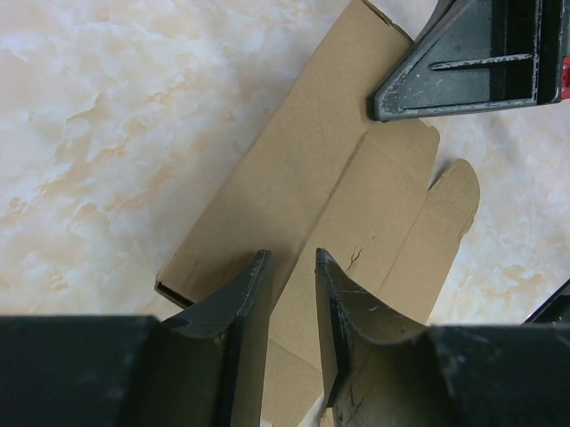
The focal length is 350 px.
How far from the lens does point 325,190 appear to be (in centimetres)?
16.4

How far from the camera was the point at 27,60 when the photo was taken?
0.207 metres

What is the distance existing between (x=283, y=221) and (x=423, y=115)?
0.091m

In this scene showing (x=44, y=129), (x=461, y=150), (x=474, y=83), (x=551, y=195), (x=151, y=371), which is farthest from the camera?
(x=551, y=195)

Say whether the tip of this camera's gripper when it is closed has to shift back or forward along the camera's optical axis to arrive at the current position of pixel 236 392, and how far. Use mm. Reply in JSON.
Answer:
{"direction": "back", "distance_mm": 87}

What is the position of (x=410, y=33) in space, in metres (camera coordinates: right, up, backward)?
(0.110, 0.165, -0.315)

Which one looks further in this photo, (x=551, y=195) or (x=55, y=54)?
(x=551, y=195)

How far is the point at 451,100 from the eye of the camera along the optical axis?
17.7 centimetres

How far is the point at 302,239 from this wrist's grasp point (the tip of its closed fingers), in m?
0.013

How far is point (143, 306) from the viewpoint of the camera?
0.695 feet

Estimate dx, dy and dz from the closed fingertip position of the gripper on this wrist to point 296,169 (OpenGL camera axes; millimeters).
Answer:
(2, 40, -12)

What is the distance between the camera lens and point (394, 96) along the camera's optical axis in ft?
0.562

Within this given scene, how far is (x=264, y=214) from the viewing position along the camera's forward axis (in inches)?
6.05

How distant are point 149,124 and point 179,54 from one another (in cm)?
5.6

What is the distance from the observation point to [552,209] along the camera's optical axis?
13.80 inches

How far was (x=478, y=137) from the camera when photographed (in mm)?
328

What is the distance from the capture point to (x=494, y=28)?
0.175m

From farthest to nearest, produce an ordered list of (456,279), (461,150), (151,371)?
(461,150), (456,279), (151,371)

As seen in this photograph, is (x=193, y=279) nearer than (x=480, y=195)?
Yes

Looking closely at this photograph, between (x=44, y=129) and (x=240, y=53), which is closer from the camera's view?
(x=44, y=129)

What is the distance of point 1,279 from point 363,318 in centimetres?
20.8

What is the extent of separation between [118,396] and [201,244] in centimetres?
11.5

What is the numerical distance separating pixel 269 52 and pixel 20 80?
0.162 metres

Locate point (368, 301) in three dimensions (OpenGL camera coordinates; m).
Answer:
(0.021, -0.023, -0.091)

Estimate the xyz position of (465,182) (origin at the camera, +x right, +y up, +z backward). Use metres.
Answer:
(0.154, 0.027, -0.303)

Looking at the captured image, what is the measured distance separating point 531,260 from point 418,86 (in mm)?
255

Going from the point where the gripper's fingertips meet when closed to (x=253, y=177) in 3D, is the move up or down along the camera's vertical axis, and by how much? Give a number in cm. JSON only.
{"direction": "up", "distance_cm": 3.5}
